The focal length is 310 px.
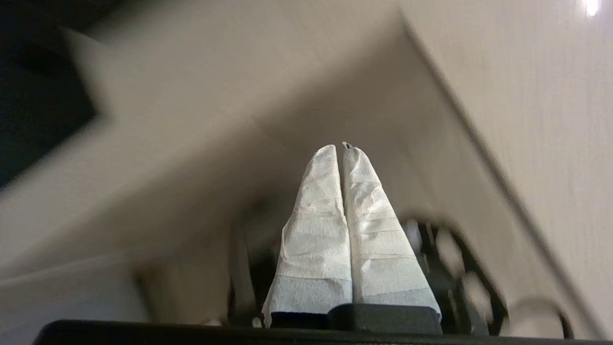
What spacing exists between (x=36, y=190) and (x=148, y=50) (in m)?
0.257

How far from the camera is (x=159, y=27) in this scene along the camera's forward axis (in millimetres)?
395

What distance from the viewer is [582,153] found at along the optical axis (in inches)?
11.58

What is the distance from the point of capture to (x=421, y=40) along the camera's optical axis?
32.8 cm

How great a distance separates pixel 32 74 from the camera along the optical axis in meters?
0.436

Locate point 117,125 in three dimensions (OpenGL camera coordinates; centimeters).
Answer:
(-25.6, 6.5, -40.8)

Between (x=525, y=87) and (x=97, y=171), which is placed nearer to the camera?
(x=525, y=87)

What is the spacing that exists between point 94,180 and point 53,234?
98mm

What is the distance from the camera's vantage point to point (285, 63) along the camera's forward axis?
0.358m

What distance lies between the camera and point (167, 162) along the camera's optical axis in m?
0.402

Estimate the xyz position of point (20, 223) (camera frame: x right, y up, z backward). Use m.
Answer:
(-0.414, -0.070, -0.437)

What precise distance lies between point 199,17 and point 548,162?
0.425 metres

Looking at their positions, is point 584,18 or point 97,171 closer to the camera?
point 584,18

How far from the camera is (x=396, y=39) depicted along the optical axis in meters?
0.335

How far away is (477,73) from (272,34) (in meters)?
0.230

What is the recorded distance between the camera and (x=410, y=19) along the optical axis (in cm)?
33.0

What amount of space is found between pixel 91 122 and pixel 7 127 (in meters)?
0.147

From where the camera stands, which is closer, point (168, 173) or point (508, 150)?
point (508, 150)

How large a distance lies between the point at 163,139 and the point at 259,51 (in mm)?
166

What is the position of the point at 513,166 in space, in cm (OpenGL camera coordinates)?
(20.9, 0.8, -30.9)

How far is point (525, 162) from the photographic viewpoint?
0.306m
